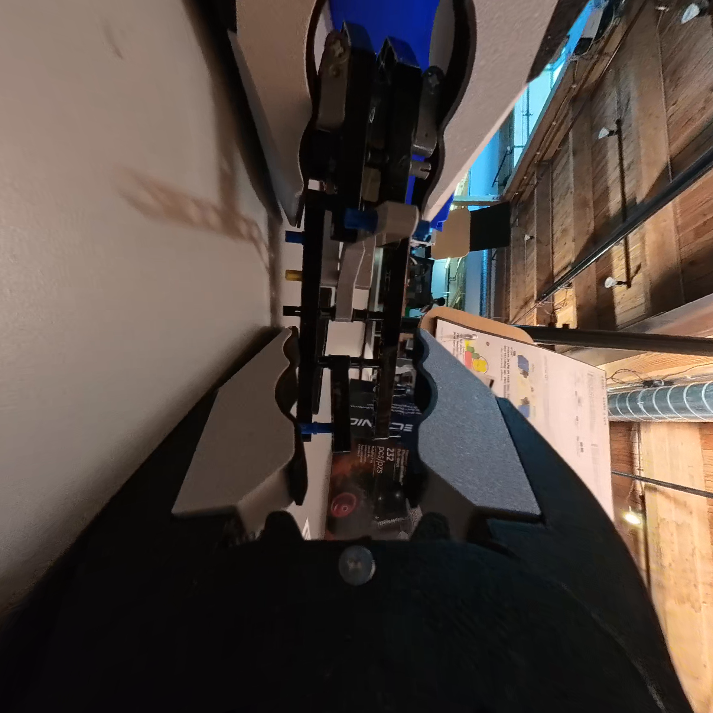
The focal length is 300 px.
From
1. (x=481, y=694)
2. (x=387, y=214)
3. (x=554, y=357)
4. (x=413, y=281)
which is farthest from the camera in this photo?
(x=413, y=281)

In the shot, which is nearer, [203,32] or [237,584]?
[237,584]

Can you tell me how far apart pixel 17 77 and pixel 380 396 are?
13.7 cm

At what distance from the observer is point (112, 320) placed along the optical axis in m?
0.06

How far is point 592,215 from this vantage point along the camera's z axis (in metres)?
4.43

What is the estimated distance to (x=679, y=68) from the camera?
314.1cm

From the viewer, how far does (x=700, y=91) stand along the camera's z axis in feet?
9.46

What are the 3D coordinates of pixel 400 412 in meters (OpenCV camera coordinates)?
(0.049, 0.062, 0.329)

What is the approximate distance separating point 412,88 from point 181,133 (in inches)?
2.84

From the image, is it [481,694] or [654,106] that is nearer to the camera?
[481,694]

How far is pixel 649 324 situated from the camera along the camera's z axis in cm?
204.2

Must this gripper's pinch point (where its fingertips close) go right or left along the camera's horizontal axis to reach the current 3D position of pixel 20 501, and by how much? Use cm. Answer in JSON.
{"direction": "left", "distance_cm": 5.4}

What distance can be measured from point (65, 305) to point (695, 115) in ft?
16.40

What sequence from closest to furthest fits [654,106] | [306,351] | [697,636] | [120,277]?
[120,277], [306,351], [697,636], [654,106]

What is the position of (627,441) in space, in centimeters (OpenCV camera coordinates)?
(311.7, 97.5, 343.8)

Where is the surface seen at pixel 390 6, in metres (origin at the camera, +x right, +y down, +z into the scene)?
(0.020, -0.199, 0.171)

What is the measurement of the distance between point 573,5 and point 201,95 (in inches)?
3.94

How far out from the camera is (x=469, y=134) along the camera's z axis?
0.335 feet

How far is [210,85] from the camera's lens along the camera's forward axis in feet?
0.27

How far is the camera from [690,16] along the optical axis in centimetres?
282.7

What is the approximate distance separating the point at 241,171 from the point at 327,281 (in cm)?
4.9

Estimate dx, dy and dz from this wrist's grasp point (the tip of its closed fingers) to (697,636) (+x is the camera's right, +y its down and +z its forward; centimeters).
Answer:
(271.3, 224.3, 222.6)

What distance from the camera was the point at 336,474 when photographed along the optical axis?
299 millimetres

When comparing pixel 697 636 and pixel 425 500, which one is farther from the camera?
pixel 697 636

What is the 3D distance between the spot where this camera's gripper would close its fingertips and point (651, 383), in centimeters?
336.6

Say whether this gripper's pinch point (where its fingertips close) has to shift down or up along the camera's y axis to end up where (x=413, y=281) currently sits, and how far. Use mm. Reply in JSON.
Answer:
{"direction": "up", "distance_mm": 467}

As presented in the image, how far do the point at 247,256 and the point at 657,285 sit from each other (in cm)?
424.2
